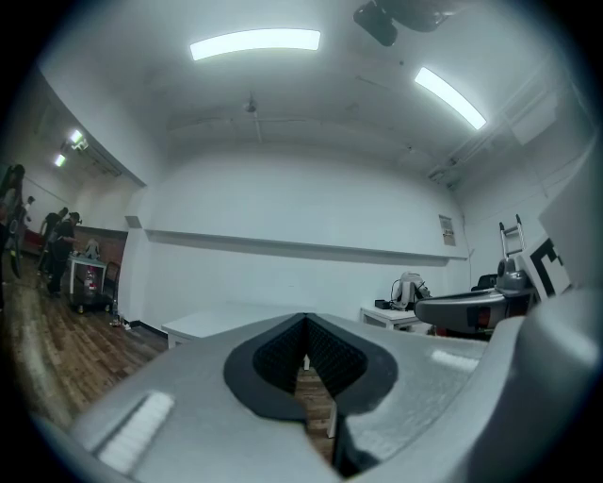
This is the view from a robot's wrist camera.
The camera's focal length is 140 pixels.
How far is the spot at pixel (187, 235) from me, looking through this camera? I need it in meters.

1.53 m

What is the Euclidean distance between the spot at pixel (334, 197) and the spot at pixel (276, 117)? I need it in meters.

1.29 m

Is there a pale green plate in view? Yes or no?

No

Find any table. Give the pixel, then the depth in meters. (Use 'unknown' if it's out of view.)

(212, 324), 0.67 m

